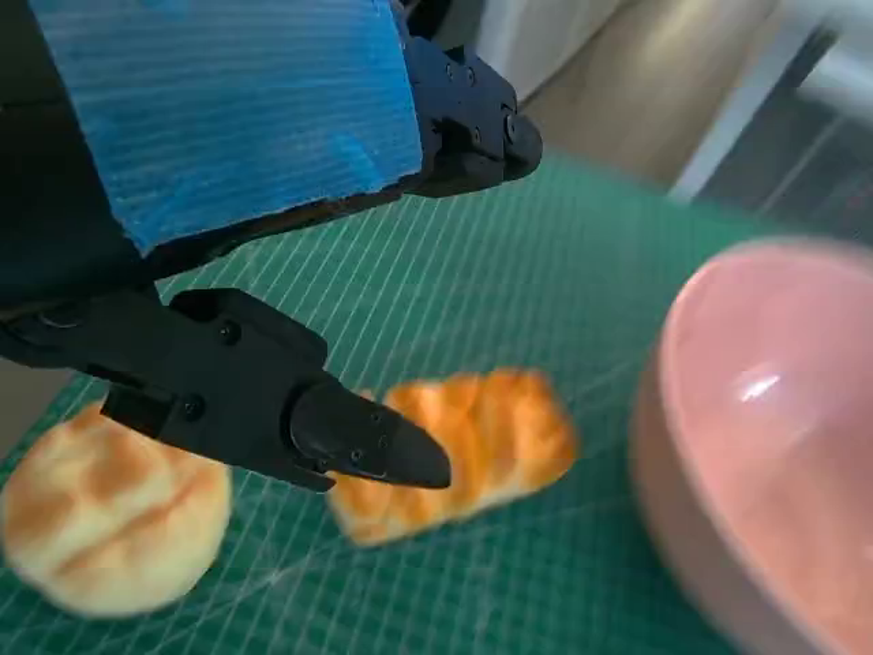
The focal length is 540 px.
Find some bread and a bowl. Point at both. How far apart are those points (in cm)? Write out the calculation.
Bread: at (501, 426), depth ≈ 21.8 cm
Bowl: at (753, 440), depth ≈ 27.9 cm
Gap across the image ≈ 14.2 cm
Depth gap = 27.9 - 21.8 = 6.1 cm
Straight-line distance = √(gap across the image² + depth gap²) = √(14.2² + 6.1²) = 15.5 cm
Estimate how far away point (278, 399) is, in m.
0.09
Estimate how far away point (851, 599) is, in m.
0.24
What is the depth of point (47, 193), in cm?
5.0
